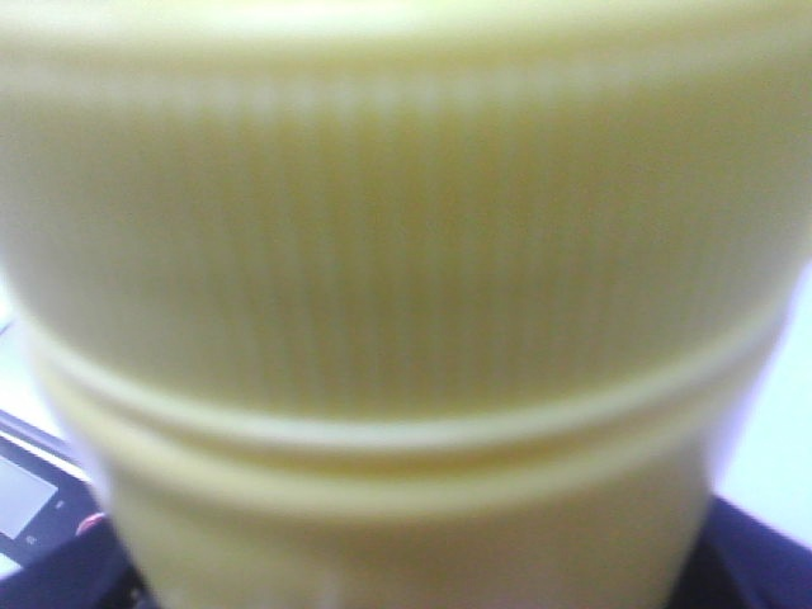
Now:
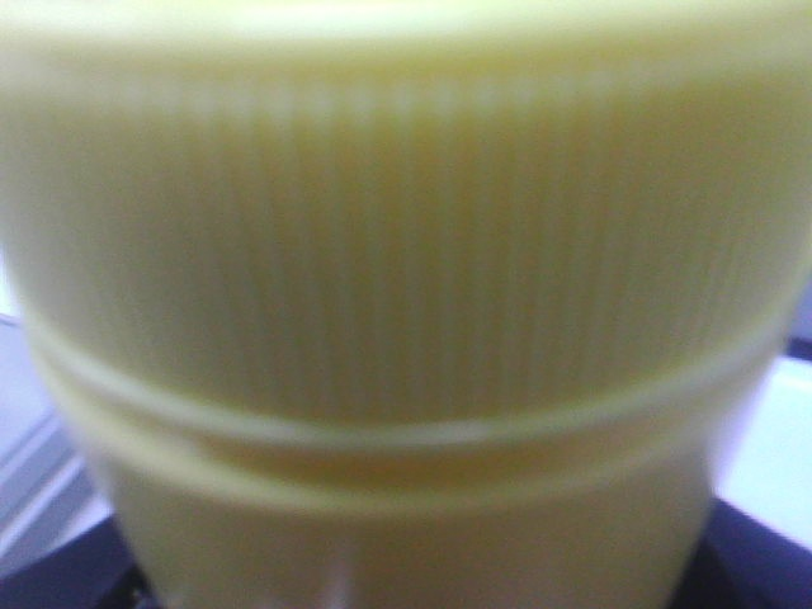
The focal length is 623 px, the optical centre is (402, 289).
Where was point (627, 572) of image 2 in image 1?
on the gripper
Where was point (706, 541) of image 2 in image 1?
on the gripper
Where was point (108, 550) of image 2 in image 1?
on the gripper
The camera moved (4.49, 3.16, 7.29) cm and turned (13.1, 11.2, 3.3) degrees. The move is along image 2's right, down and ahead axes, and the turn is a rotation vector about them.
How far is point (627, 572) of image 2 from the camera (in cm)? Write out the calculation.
Match in image 1: it moves with the camera, so can't triangulate
Depth ≈ 6.5 cm
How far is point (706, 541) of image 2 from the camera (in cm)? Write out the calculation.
Match in image 1: it moves with the camera, so can't triangulate
Depth ≈ 6.3 cm
